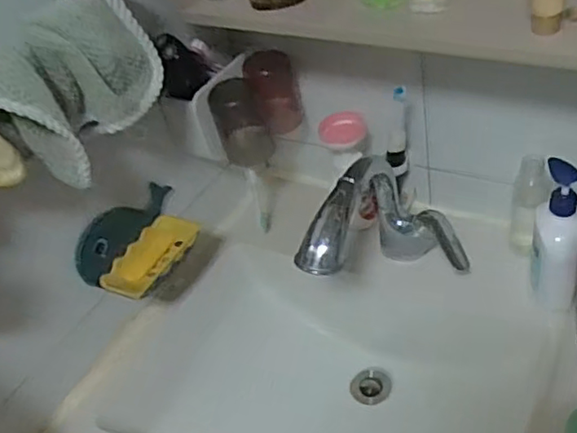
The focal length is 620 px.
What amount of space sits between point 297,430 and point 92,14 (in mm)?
612

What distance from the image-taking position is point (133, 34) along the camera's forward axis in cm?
60.7

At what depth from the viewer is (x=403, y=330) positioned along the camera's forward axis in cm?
85.3

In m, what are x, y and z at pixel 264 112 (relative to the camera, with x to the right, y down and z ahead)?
(-0.027, -0.127, 0.774)

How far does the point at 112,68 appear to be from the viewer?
1.936 ft

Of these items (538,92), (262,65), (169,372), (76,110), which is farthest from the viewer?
(169,372)

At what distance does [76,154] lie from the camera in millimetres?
574

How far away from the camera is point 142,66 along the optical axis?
619 mm

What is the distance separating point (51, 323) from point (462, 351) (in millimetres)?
510

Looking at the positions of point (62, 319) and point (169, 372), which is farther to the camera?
point (169, 372)

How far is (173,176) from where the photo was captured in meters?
0.801

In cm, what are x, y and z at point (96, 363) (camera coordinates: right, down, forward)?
(-21.9, 17.1, 76.7)

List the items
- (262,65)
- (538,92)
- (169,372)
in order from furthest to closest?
(169,372), (262,65), (538,92)

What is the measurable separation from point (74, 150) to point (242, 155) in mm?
242

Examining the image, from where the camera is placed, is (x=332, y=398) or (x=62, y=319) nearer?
(x=62, y=319)

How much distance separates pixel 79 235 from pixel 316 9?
1.128 feet

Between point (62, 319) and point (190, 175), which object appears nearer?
point (62, 319)

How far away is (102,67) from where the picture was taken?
0.583 metres

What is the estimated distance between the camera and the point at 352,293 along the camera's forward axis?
0.855 m

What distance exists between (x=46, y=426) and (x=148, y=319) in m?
0.157

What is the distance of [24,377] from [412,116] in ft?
1.716

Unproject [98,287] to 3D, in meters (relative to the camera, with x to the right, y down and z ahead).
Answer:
(-0.210, 0.080, 0.742)

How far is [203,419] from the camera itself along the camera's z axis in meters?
0.864
